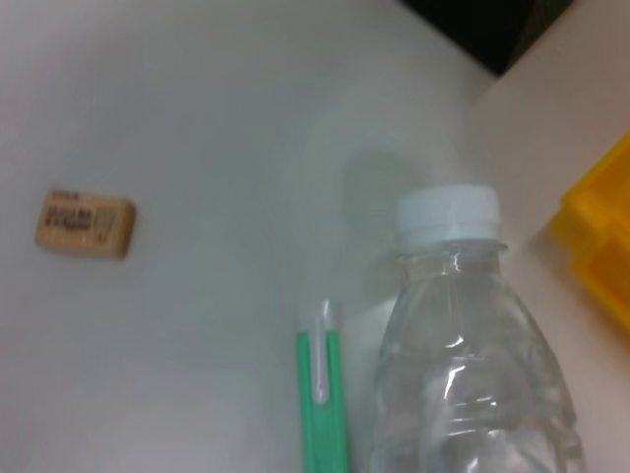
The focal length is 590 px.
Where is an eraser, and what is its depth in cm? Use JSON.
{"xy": [85, 224], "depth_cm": 22.8}
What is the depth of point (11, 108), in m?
0.26
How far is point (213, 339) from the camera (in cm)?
22.5
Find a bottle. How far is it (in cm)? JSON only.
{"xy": [472, 394], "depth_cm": 17.9}
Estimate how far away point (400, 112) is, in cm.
24.7
